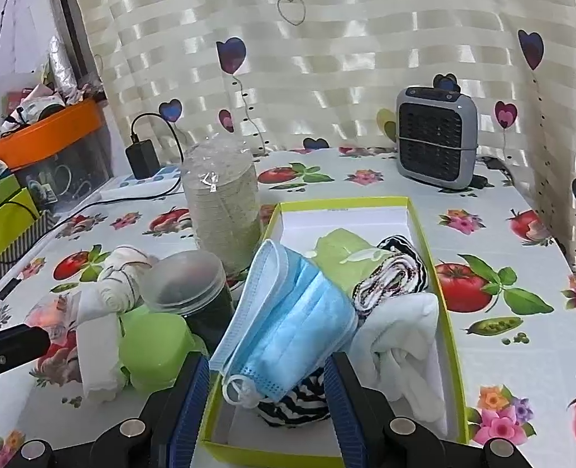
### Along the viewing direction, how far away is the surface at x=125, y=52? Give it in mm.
558 millimeters

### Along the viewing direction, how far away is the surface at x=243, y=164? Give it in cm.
31.9 centimeters

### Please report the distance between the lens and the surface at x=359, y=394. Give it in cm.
9.1 centimeters

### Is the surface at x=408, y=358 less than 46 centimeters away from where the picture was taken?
yes

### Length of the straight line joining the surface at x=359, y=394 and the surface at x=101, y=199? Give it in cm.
69.8 centimeters

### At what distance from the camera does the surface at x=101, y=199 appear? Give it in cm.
64.2 centimeters

